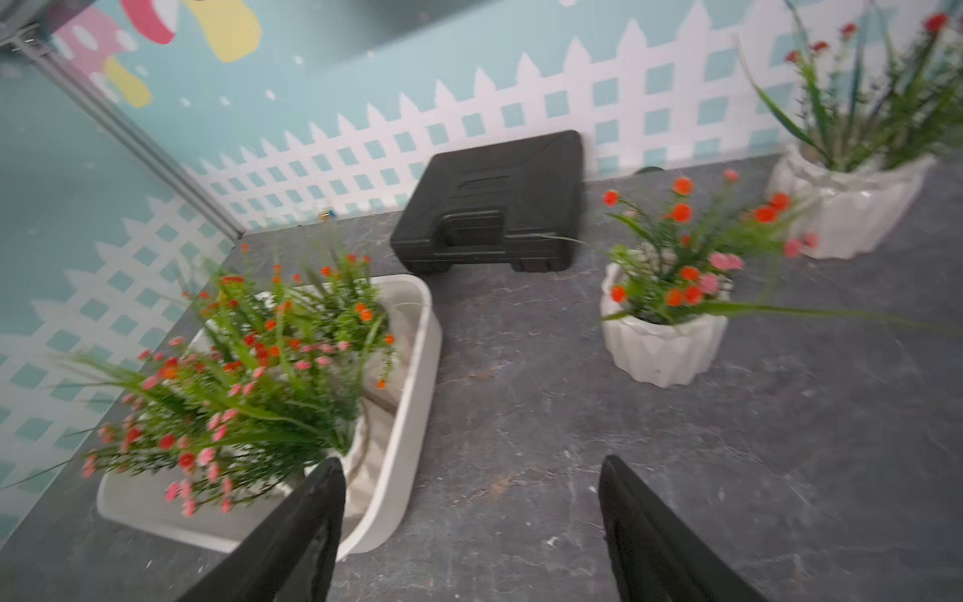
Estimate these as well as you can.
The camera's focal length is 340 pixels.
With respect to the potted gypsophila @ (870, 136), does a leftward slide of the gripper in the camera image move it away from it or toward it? away from it
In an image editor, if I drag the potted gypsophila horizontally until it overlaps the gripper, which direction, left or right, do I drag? left
